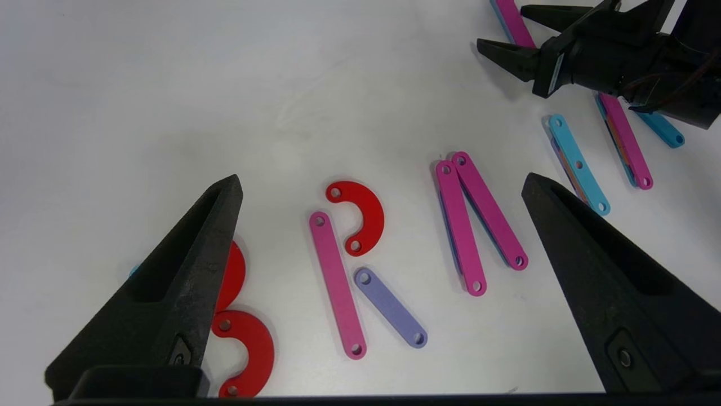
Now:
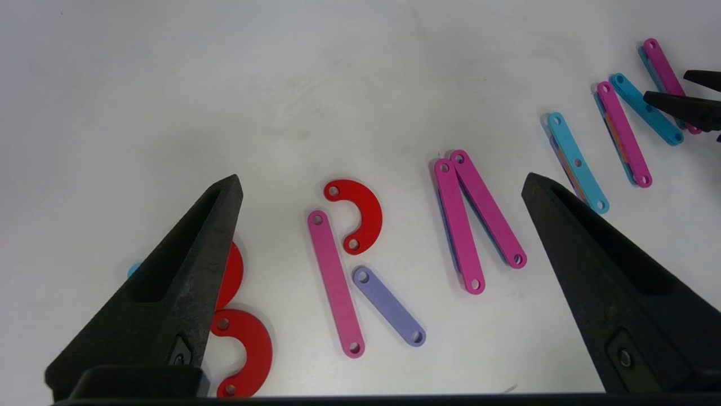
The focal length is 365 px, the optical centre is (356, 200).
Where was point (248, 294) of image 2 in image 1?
[249, 295]
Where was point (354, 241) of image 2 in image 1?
[355, 243]
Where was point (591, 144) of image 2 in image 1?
[592, 145]
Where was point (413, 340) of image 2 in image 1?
[415, 342]
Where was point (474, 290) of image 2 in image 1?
[476, 291]
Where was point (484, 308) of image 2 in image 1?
[486, 310]
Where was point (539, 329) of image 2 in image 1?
[541, 331]
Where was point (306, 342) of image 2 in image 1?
[307, 343]
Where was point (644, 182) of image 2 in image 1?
[645, 184]
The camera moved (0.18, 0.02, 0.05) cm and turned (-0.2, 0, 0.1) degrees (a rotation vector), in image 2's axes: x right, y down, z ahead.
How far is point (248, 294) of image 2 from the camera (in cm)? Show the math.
Match in image 1: (249, 295)
Lens distortion: small
With the camera's turn undone = (249, 295) rotated by (0.2, 0, -0.1) degrees = (249, 294)
Disparity in x = 249 - 248 = 1 px, too small to triangulate
Depth by eye ≈ 29.8 cm
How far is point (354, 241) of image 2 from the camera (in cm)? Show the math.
Match in image 1: (355, 243)
Lens distortion: small
With the camera's turn undone = (355, 243) rotated by (0.2, 0, -0.1) degrees = (355, 242)
Disparity in x = 355 - 354 = 1 px, too small to triangulate
Depth by eye ≈ 32.5 cm
